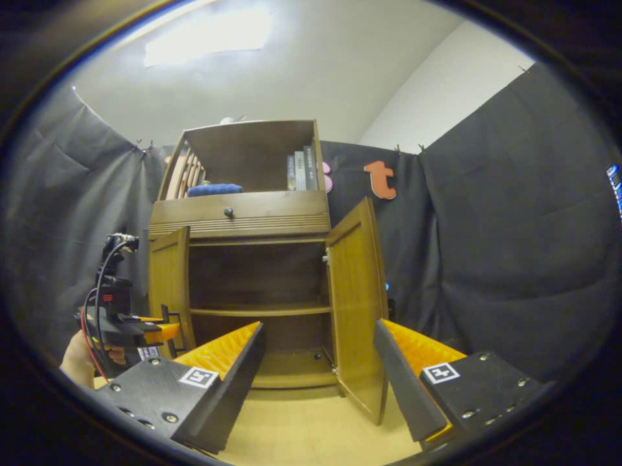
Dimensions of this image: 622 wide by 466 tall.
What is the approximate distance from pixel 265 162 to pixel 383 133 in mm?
1620

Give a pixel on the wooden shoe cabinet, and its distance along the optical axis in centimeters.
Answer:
[241, 213], 55.6 centimeters

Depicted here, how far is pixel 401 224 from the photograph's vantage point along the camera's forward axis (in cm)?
105.0

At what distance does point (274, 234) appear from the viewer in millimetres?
553

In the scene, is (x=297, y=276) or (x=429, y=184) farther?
(x=429, y=184)

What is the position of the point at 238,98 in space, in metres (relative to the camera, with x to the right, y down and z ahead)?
(-0.801, -1.656, 1.707)

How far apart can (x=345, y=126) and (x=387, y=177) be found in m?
1.668

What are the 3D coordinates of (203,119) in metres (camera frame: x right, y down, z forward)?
(-1.289, -1.537, 1.877)

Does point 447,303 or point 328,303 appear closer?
point 328,303

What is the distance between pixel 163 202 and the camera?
527mm

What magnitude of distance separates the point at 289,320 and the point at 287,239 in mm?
464

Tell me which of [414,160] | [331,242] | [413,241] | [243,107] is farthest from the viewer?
[243,107]

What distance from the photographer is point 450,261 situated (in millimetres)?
911

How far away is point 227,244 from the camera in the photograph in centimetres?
53.7

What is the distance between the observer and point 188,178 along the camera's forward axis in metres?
0.772

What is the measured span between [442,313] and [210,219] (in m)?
1.181

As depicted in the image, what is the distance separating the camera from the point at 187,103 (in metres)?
1.567

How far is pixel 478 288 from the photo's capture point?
0.707 metres
